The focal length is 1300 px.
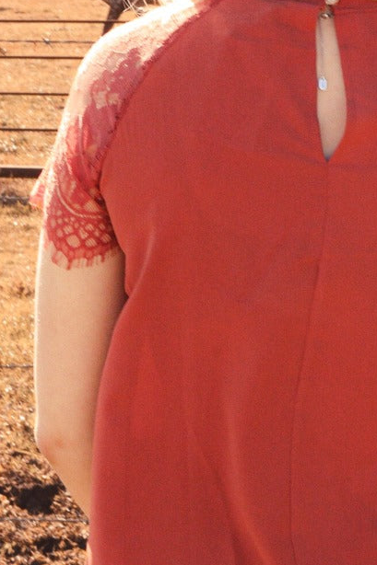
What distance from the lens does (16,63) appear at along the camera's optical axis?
15.0 metres

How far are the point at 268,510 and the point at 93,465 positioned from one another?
0.22m

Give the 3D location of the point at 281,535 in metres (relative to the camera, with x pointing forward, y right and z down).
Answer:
(1.27, 0.09, 0.24)

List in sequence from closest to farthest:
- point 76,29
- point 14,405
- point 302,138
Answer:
point 302,138
point 14,405
point 76,29

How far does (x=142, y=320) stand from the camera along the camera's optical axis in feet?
4.24

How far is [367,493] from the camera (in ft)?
4.14

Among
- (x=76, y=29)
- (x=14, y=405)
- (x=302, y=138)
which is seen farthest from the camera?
(x=76, y=29)

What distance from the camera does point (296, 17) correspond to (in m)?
1.22

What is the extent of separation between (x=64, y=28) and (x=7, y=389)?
13.1 meters

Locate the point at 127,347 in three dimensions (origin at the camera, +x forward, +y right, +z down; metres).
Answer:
(1.31, -0.06, 0.06)

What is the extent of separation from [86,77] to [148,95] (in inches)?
3.3

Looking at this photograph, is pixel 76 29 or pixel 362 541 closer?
pixel 362 541

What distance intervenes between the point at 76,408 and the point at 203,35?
454mm

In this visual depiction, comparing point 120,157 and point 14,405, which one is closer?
point 120,157

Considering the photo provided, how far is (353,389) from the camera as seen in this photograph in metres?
1.24

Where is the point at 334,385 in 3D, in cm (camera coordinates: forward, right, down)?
(123, 14, 10)

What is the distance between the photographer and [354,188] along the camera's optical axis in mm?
1193

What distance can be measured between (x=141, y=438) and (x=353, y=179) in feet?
1.15

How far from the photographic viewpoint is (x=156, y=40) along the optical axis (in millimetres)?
1272

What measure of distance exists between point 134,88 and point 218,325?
9.5 inches

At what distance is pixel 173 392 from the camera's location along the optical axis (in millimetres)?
1308

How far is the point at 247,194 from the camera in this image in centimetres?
121

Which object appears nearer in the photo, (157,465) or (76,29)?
(157,465)
